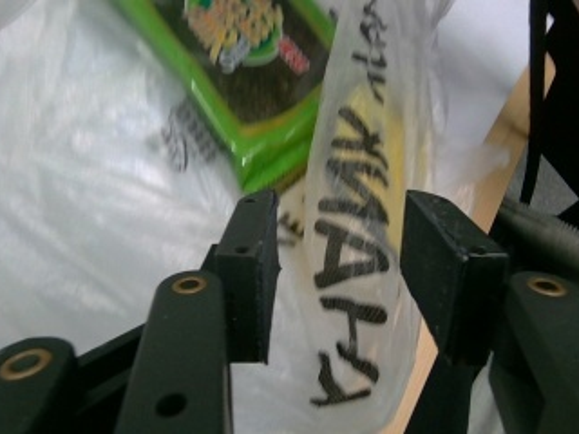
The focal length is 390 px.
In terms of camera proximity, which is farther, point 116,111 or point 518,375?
point 116,111

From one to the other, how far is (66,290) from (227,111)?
0.10 metres

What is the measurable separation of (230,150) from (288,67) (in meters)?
0.06

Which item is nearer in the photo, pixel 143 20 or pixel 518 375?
pixel 518 375

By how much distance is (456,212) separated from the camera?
3.53 inches

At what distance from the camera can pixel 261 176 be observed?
0.573 feet

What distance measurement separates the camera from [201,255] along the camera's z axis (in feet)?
0.53

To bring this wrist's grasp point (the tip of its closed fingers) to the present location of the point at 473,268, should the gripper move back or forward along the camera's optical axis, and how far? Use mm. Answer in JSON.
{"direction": "back", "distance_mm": 39}

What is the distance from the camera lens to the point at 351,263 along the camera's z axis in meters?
0.16

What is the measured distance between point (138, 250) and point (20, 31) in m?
0.11

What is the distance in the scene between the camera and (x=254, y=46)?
0.649 ft

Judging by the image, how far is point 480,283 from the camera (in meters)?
0.07

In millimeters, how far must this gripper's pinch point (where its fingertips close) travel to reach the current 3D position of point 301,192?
85

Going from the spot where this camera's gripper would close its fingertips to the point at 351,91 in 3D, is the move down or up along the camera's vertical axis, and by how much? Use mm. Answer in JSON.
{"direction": "up", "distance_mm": 55}

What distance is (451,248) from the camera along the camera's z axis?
76 mm

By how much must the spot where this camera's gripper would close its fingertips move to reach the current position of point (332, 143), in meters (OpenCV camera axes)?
(0.004, -0.032, 0.049)

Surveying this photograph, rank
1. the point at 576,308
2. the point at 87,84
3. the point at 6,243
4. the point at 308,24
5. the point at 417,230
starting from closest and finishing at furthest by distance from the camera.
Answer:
1. the point at 576,308
2. the point at 417,230
3. the point at 6,243
4. the point at 87,84
5. the point at 308,24

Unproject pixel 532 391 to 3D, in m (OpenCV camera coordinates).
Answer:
(0.040, 0.029, 0.063)

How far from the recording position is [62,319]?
0.14 meters

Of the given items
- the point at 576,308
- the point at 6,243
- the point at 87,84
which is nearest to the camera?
the point at 576,308

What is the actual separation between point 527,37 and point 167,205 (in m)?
0.38

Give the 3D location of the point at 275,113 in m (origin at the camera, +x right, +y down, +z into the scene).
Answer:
(-0.006, -0.050, 0.188)

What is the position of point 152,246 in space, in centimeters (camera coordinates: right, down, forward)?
(-5.3, 1.2, 15.5)

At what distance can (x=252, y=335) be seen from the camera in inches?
3.11

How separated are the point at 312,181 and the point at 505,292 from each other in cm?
9.9
